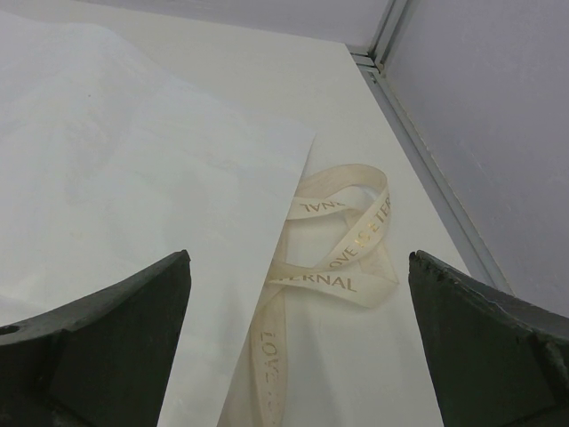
how far is it the ribbon located at (336, 258) to the surface at (256, 121)
Roughly is fine. Answer in a sentence.
It comes to 164mm.
depth of the ribbon located at (336, 258)
Roughly is fine. Tell me briefly.
About 283mm.
Which is closer to where the photo was taken from, the surface at (388, 295) or the surface at (150, 410)? Answer in a sentence.
The surface at (150, 410) is nearer.
Please report the distance between the lens and the surface at (256, 121). Roughly is fine. Tell me briefly.
Maybe 372mm.
In this picture, how far from the camera is the surface at (420, 193)? Roughly is fine. Tell me briefly.
Looks like 363mm.
What's the straight distance from the surface at (150, 410) over to the surface at (420, 193)? Roughly is fine. Tell me briefly.
312mm or so.
The surface at (137, 29) — depth? Roughly is fine. Tell me briefly.
About 440mm.
